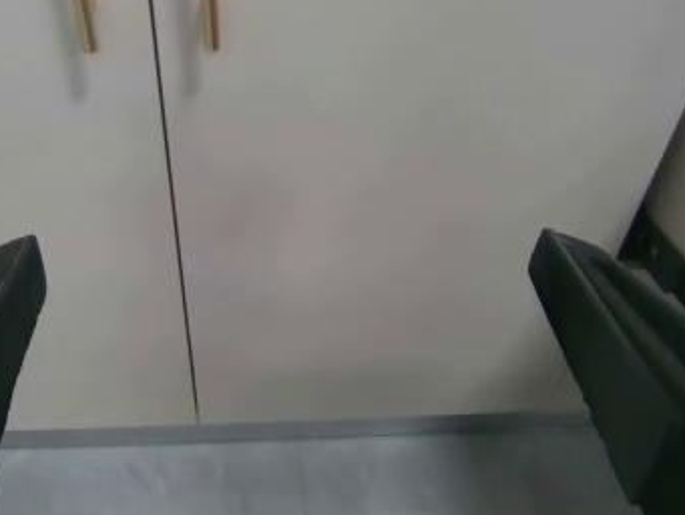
(1) How far away does pixel (418, 258) sit from the point where this was shot? Reply in plain English.
Solution: Pixel (418, 258) has a depth from the camera of 62.2 centimeters.
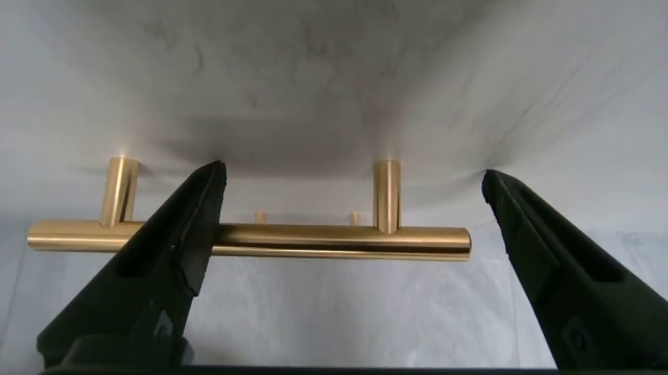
(2) How far away does pixel (488, 161) sit from the point where this was shot? Reply in plain English.
Solution: Pixel (488, 161) has a depth from the camera of 13.0 centimeters.
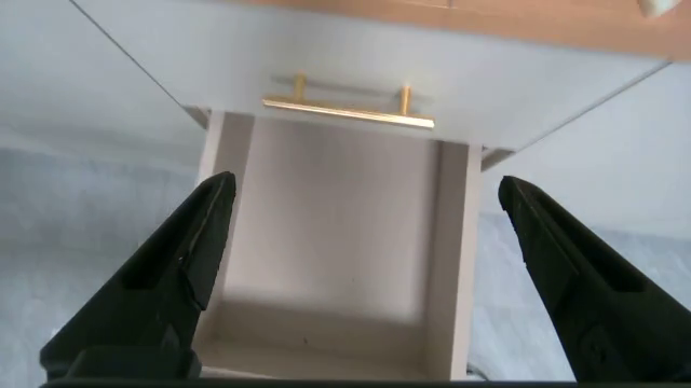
(3) How far away does pixel (100, 49) sit from the point where this was shot? Reply in plain English.
Solution: Pixel (100, 49) has a depth from the camera of 31.3 centimeters.
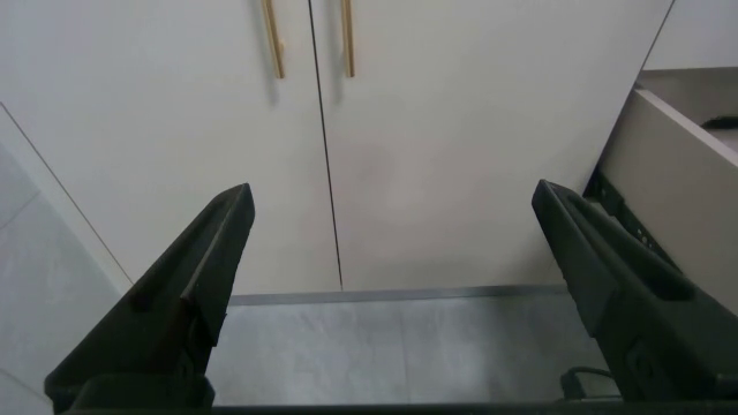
(4) How far away does pixel (635, 61) sit from the point where this was shot? Reply in plain English.
Solution: Pixel (635, 61) has a depth from the camera of 46.5 centimeters.
